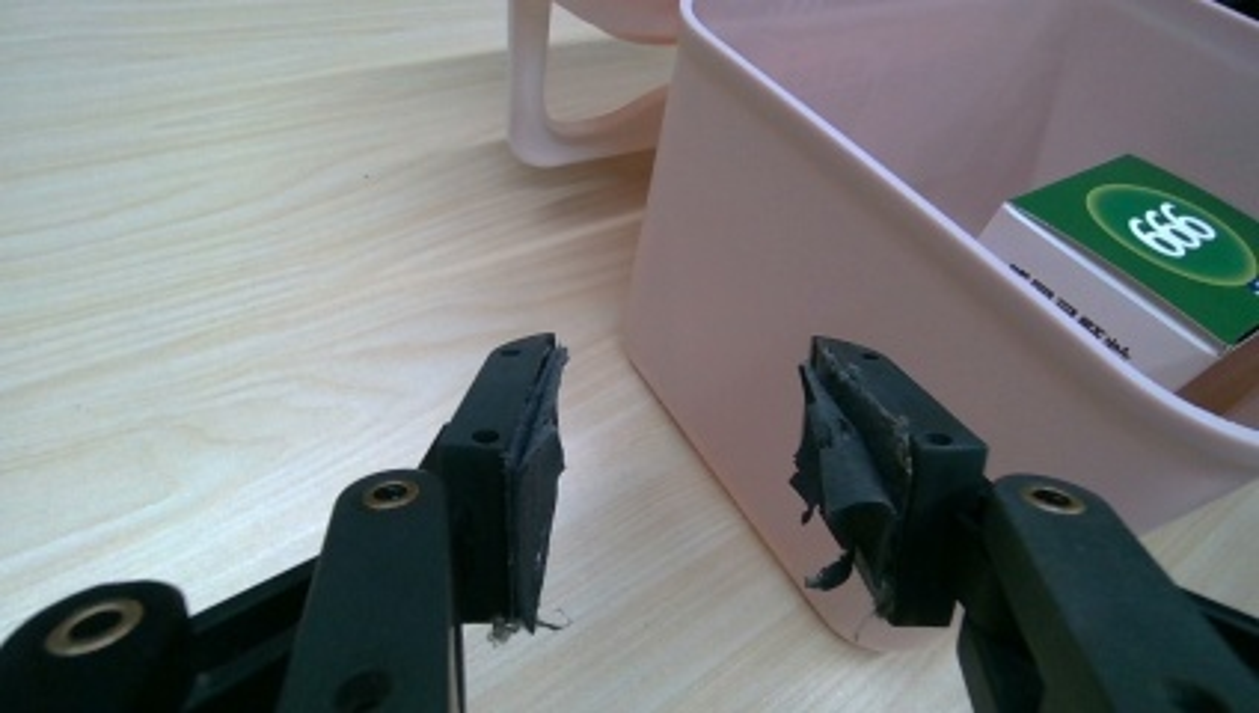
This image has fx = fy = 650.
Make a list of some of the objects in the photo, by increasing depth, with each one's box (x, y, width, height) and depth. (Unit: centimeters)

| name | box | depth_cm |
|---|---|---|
| pink plastic bin | [627, 0, 632, 582] | 12.9 |
| green white box | [980, 154, 279, 247] | 20.0 |

